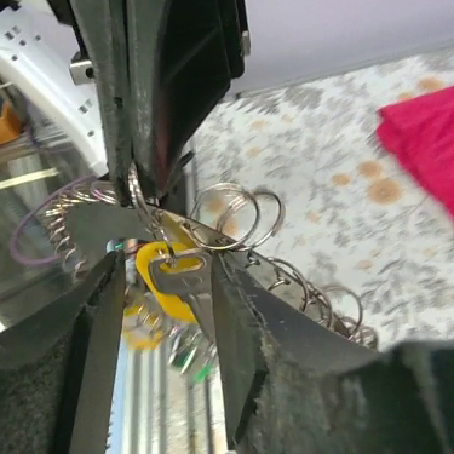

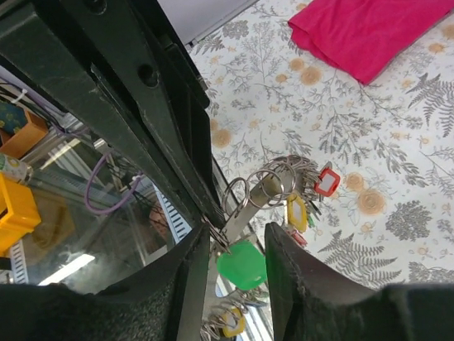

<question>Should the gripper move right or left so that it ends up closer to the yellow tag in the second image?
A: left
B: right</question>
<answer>B</answer>
